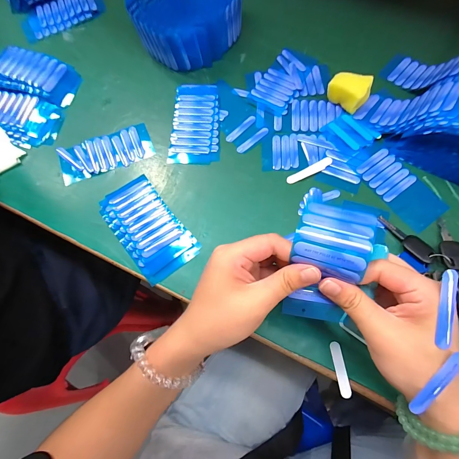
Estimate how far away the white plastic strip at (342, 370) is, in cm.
26.0
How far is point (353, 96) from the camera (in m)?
0.334
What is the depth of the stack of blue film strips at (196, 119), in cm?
35.4
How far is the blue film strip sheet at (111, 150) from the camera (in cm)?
34.4
